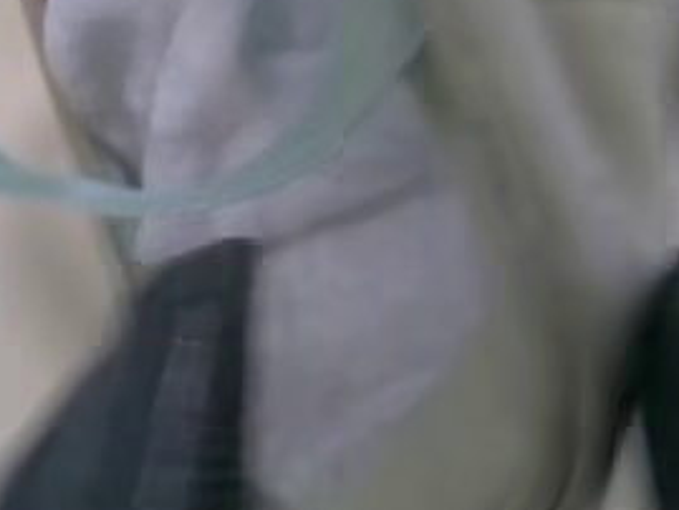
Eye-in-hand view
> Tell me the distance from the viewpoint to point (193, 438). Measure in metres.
roughly 0.07 m
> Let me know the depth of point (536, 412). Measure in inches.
roughly 3 in
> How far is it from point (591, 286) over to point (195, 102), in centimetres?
roughly 13 cm
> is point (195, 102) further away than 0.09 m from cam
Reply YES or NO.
YES
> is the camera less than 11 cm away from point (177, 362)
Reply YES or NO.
YES
